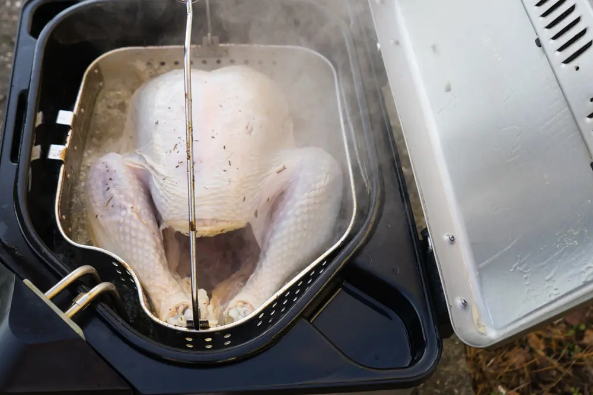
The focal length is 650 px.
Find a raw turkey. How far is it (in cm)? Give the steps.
Location: (224, 190)
Endpoints: (89, 225), (332, 158)
Apparent span = sqrt((332 - 89)**2 + (225 - 158)**2) = 252 px
Physical span ~ 28.3 cm
Distance from the camera = focal length * physical span / apparent span = 650 * 28.3 / 252 = 73.0 cm
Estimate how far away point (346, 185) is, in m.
0.78
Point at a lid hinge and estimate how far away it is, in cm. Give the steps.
Location: (435, 285)
Endpoints: (422, 230), (446, 337)
Apparent span = sqrt((446 - 422)**2 + (337 - 230)**2) = 110 px
Physical span ~ 11.3 cm
Distance from the camera = focal length * physical span / apparent span = 650 * 11.3 / 110 = 66.8 cm
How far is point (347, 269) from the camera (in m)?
0.67
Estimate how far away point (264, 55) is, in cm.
88.4
